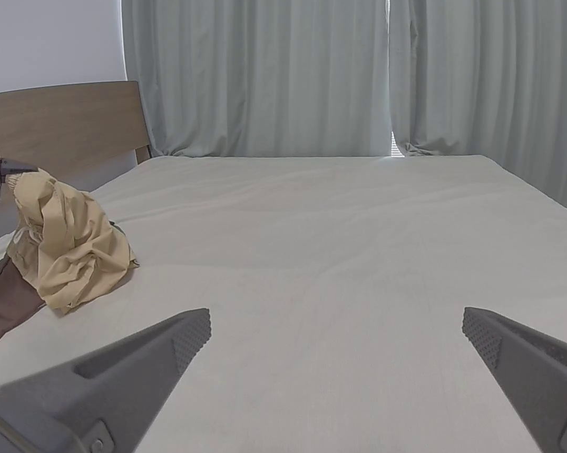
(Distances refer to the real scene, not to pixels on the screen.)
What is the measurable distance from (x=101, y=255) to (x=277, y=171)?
81.7 centimetres

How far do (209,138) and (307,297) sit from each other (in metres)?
1.275

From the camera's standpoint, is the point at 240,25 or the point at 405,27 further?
the point at 240,25

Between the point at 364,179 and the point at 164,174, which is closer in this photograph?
the point at 364,179

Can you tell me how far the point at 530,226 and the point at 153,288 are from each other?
0.969 meters

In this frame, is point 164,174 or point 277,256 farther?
point 164,174

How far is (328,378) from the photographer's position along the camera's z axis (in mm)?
361

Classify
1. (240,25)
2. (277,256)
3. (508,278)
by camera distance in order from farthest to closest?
(240,25), (277,256), (508,278)

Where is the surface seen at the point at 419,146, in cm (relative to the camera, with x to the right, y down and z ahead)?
(71.2, -41.2, 127.3)

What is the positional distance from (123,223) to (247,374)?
681mm

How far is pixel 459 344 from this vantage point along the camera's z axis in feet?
1.154

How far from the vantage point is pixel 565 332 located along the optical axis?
0.294 meters

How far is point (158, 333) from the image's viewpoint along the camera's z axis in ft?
0.275

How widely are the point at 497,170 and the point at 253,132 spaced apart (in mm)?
1278

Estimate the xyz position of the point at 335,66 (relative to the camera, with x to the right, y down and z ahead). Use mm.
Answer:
(237, -787, 1180)

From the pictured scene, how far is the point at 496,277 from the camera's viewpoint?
45.2 centimetres

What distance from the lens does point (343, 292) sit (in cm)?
50.4

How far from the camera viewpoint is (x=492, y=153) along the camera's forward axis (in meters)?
1.201

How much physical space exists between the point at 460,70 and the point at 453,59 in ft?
0.232

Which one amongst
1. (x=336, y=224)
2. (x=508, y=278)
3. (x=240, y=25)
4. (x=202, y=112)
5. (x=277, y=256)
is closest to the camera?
(x=508, y=278)

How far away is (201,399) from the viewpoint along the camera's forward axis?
354 mm

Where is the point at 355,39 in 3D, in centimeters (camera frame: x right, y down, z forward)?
(32.4, -89.9, 109.2)

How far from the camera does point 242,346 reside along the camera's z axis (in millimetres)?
432
